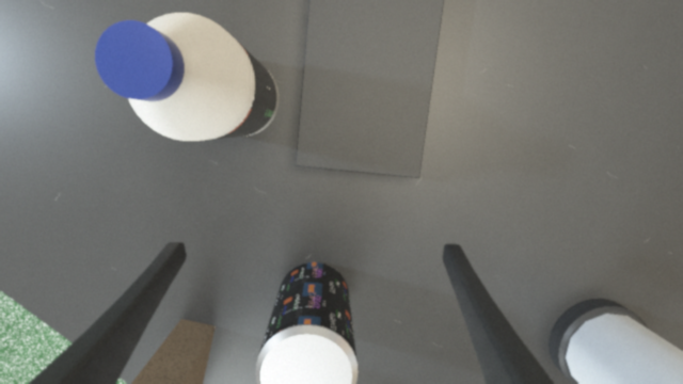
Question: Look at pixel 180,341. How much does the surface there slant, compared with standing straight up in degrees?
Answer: 0°

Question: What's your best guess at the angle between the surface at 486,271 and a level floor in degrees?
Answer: 0°

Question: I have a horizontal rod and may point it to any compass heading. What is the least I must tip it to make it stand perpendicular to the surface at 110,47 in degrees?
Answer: 90°

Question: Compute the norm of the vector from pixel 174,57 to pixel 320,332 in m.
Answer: 0.175 meters

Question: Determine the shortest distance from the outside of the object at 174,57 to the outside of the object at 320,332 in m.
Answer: 0.126 meters

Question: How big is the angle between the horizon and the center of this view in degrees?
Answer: 80°

